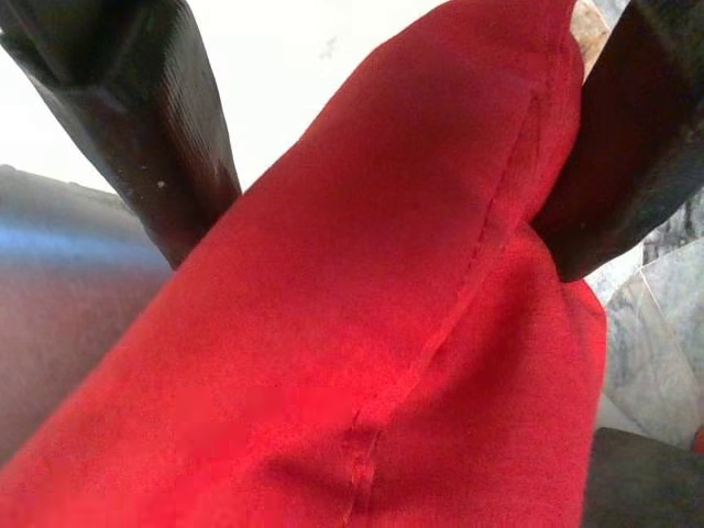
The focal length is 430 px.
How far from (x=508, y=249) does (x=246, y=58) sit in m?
0.674

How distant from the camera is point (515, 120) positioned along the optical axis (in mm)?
67

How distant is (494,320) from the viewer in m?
0.075

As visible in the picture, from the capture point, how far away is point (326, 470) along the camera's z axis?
0.208 ft

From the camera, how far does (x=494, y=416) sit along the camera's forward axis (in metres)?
0.070

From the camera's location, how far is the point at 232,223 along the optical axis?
0.064 m

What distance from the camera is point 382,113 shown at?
0.220 feet

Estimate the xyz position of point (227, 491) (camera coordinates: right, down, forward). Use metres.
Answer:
(-0.018, 0.031, 0.060)

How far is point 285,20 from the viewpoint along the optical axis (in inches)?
25.32

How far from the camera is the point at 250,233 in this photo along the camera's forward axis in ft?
0.203

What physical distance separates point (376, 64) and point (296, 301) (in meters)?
0.045

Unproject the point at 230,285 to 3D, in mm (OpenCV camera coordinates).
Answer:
(-17, 2, 60)

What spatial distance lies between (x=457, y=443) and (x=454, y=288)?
25mm

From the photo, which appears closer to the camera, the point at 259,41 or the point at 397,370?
the point at 397,370

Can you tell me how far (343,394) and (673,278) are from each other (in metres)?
0.800

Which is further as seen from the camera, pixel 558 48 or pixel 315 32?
pixel 315 32

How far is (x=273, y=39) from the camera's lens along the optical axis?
64.4 cm

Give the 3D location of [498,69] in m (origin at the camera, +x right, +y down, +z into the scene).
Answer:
(0.023, -0.032, 0.070)

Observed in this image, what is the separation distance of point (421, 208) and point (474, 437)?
3.8cm

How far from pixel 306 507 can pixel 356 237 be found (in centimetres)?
4.0

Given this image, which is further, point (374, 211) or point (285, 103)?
point (285, 103)
